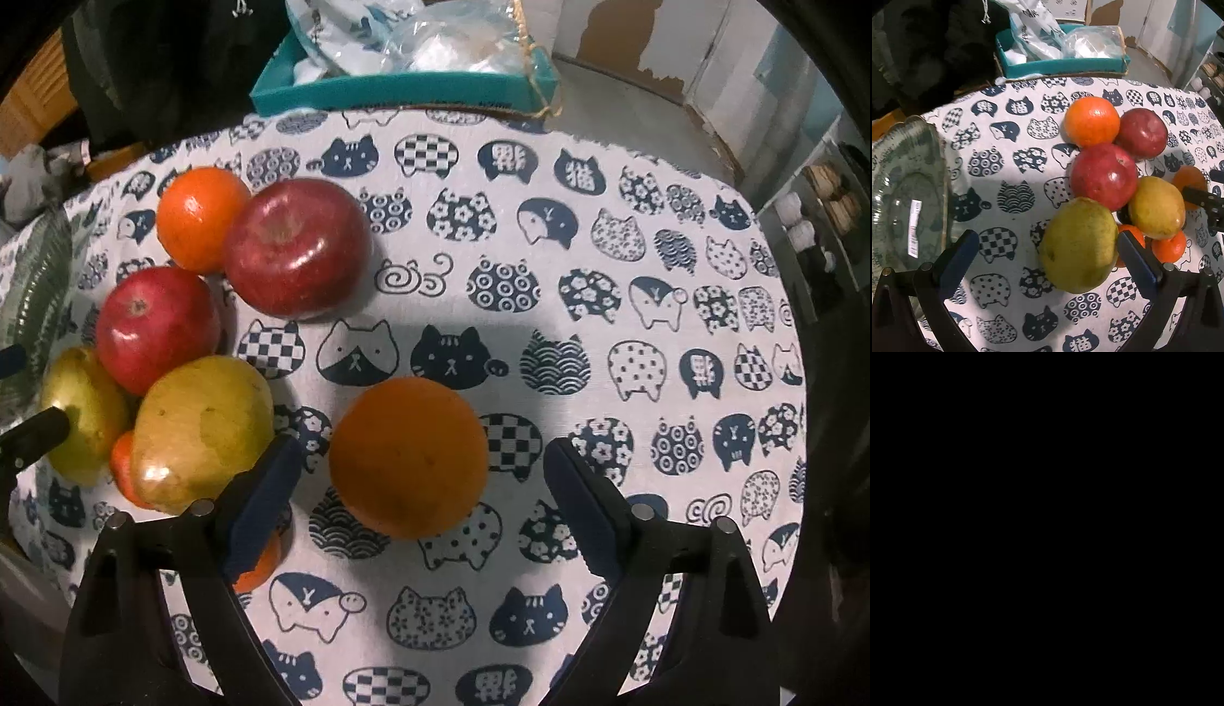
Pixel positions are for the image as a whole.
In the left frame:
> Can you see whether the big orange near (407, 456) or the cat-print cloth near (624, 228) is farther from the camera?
The cat-print cloth
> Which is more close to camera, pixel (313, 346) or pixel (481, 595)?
Pixel (481, 595)
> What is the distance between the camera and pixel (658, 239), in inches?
7.0 inches
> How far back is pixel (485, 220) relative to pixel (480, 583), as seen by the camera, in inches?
2.3 inches
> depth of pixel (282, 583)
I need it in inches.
5.0 inches
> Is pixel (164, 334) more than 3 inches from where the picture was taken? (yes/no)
Yes
